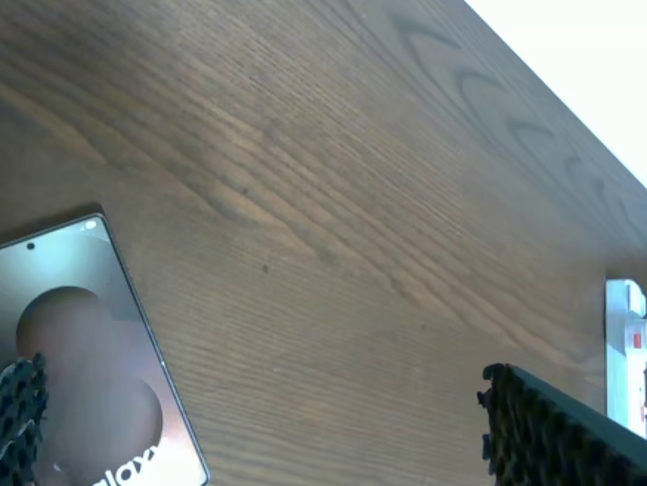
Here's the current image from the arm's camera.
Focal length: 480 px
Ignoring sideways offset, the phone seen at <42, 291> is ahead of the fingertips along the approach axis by 12 cm.
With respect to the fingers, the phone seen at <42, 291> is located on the left.
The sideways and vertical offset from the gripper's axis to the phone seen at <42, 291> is 11 cm to the left and 6 cm down.
